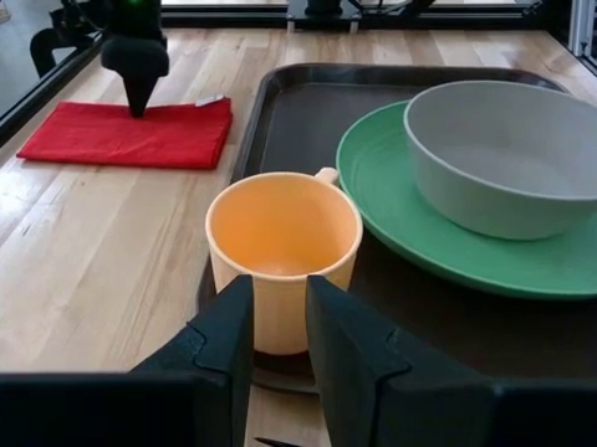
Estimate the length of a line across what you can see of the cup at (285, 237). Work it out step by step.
Physical span ~ 11.1 cm
Edges: (275, 173), (304, 350)
Span in the image = sqrt((304 - 275)**2 + (350 - 173)**2) = 179 px
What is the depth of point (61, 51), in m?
0.642
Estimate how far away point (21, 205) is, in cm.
38.8
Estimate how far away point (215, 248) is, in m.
0.208
